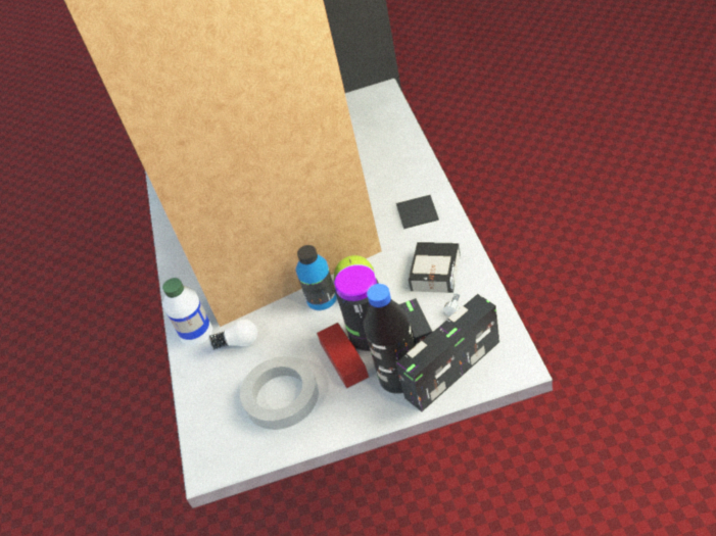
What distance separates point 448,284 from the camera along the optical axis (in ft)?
4.432

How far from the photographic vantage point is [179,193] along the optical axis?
1210 millimetres

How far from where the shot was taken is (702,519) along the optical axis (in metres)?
1.685

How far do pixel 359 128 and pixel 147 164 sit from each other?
0.621m

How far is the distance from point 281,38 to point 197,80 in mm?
121

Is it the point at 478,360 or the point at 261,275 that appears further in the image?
the point at 261,275

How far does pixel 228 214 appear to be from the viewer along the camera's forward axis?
127.0cm

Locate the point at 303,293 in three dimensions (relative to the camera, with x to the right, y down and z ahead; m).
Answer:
(-0.086, 0.041, 1.381)

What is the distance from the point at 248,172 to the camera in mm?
1237

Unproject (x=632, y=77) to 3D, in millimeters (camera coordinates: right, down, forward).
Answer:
(841, -585, 2645)

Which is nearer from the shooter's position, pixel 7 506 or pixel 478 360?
pixel 478 360

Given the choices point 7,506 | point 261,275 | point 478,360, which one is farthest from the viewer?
point 7,506

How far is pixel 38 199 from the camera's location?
2772 mm

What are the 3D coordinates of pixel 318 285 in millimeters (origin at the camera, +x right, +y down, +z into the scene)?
(-62, 27, 1348)

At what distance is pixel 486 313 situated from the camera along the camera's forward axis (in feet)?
3.986

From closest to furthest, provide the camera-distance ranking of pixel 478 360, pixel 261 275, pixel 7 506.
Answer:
pixel 478 360 < pixel 261 275 < pixel 7 506

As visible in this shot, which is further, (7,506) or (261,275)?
(7,506)

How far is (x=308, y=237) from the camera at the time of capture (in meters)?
1.366

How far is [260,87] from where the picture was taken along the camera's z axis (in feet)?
3.799

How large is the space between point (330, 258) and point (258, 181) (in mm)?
218

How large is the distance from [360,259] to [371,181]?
257 mm

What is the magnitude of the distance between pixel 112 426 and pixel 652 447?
49.01 inches

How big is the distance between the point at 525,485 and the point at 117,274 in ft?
4.273
